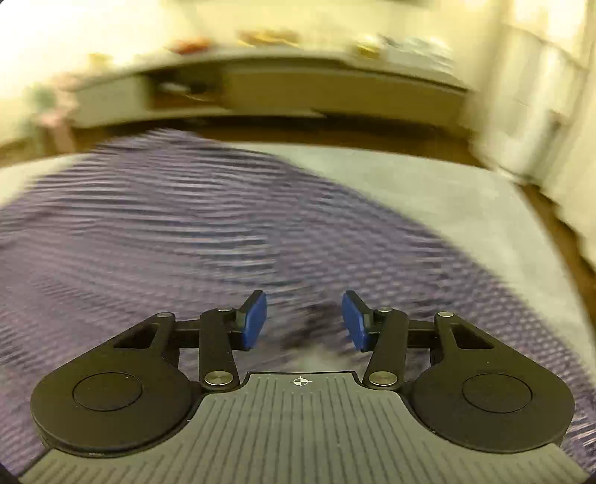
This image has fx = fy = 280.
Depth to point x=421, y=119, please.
The z-distance from the camera to point x=421, y=119 is 107.8 cm.

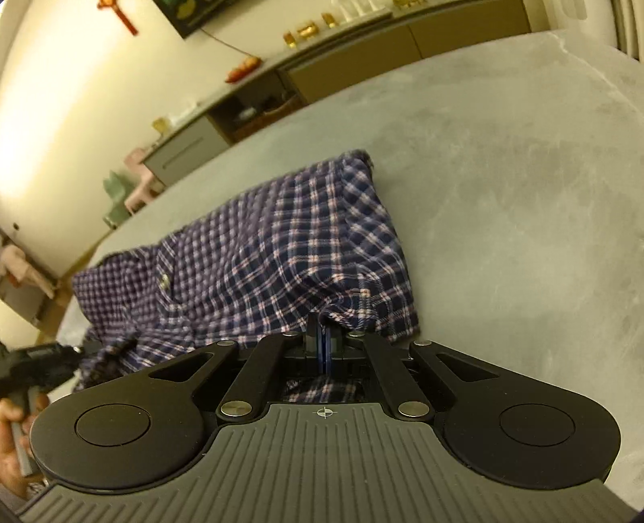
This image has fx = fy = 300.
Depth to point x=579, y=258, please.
The z-distance from the camera to point x=579, y=258 is 12.3 cm.

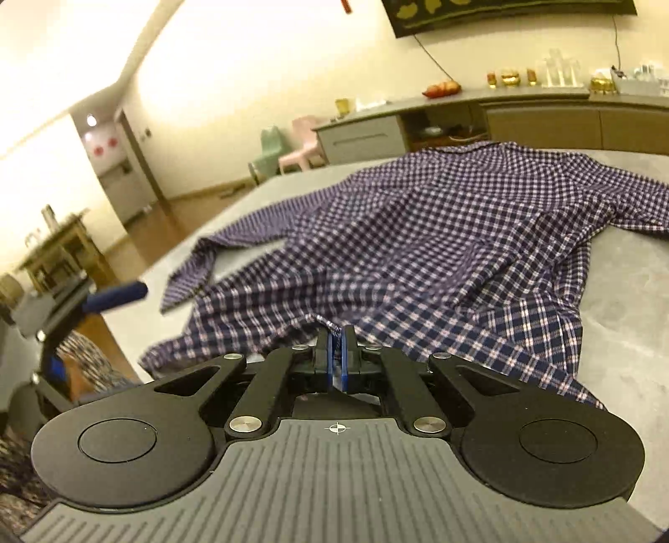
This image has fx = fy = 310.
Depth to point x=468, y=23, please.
The z-distance from the camera to point x=468, y=23 is 123.5 cm.

